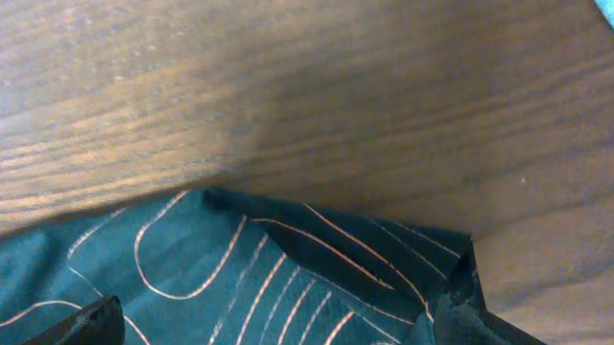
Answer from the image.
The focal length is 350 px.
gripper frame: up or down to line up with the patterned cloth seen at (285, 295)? Down.
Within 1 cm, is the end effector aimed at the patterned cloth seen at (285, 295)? No.
